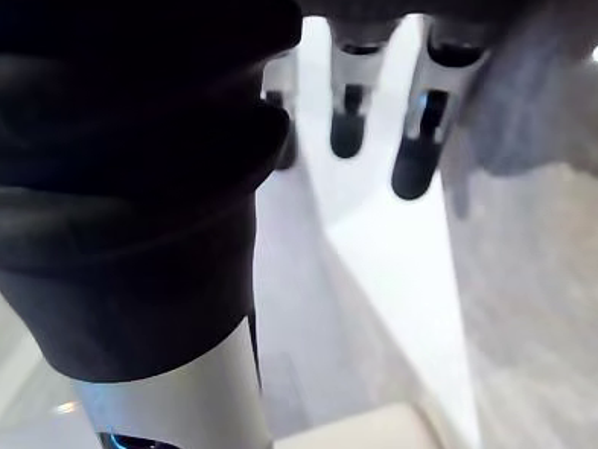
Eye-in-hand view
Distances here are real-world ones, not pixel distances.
The distance of the spot at 595,346 from the spot at 192,335 is about 11.5 cm.
From the viewpoint of this photo, the spot at 157,320 is 7.7 cm away.
The z-distance from the camera to the spot at 493,31 is 10.1 cm.
Seen from the camera, the spot at 84,244 lies at a depth of 6.3 cm.
The spot at 107,198 sits 6.2 cm from the camera.
